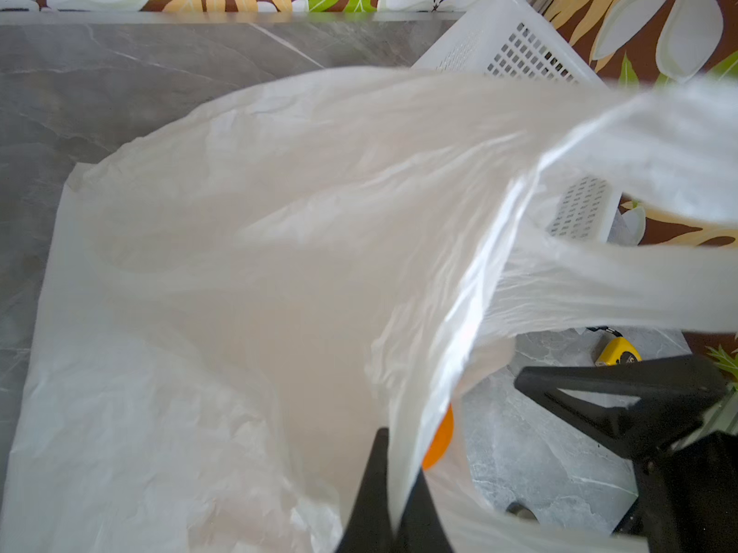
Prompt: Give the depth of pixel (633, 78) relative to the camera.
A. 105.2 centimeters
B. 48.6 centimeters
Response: B

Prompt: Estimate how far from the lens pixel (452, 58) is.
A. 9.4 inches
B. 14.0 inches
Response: B

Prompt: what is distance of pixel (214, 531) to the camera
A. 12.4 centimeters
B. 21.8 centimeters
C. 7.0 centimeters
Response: B

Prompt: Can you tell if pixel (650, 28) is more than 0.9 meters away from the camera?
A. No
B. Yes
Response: A

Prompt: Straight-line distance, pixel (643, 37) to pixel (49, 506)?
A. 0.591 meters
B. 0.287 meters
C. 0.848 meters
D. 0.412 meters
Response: C

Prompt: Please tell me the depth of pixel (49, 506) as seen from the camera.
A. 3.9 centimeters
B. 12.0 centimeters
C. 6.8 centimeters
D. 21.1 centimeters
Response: D

